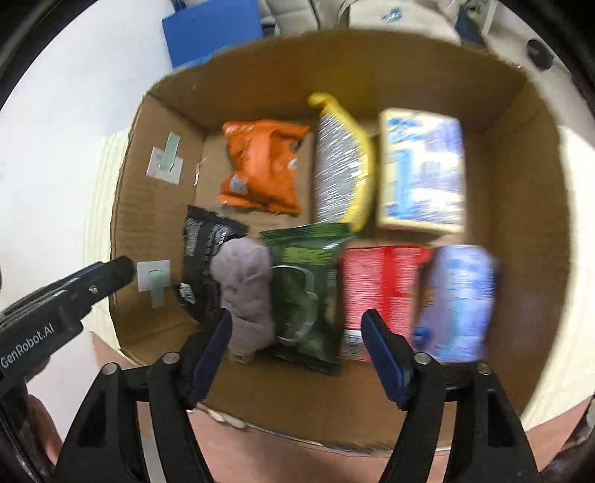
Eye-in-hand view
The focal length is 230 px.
Looking at this photo, what's the depth of the yellow-blue tissue pack at 424,171?
The yellow-blue tissue pack at 424,171 sits about 12.4cm away.
What's the as-the-crow-flies distance from the pale blue pack at 461,301 to the rolled mauve cloth at 245,294?
Straight line: 15.7cm.
Does the rolled mauve cloth at 245,294 lie beyond 13cm of the camera? Return a boolean.
true
I need the actual distance from the black snack pack at 205,253 to the yellow-edged silver pack at 342,164, not the on-screen one.
Roughly 13.8cm in a straight line.
What depth does the camera see the red pack at 376,290 at?
Its depth is about 15.9cm.
